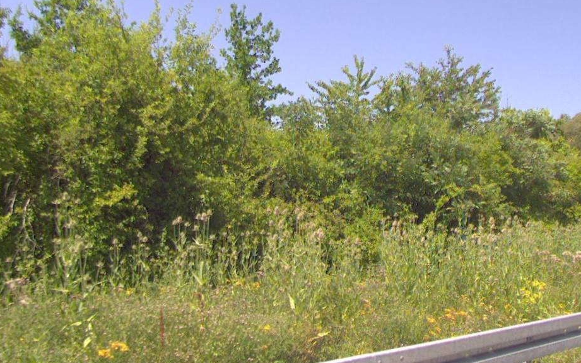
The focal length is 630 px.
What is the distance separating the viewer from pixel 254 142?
693 inches

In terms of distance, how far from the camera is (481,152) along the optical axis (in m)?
21.0

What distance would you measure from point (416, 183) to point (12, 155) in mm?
11739

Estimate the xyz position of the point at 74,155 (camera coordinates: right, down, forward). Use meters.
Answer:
(-4.10, -0.46, 11.85)

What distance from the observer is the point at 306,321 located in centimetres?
814

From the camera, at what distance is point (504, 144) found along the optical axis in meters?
22.1

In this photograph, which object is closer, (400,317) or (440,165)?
(400,317)

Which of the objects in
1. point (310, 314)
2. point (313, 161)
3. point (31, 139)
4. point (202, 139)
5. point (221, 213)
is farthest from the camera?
point (313, 161)

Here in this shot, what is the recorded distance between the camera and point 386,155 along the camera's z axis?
60.5 ft

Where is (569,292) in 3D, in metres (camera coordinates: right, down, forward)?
(4.74, 1.81, 10.66)

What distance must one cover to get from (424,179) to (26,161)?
36.3 ft

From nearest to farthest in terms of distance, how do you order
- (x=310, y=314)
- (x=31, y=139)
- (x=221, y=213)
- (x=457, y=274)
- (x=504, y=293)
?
(x=310, y=314) < (x=504, y=293) < (x=457, y=274) < (x=31, y=139) < (x=221, y=213)

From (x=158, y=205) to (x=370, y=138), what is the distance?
6738 millimetres

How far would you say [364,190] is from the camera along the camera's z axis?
58.1ft

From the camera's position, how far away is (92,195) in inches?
452

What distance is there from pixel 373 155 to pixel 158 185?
6479 mm

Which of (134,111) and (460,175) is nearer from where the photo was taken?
(134,111)

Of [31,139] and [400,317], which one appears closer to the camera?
[400,317]

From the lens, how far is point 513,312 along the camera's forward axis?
9.38 metres

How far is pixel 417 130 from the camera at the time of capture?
18.9m

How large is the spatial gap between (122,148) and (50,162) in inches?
54.1

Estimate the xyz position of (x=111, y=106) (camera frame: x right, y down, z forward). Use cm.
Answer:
(-325, -130, 1138)

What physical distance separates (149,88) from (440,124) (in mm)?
9391
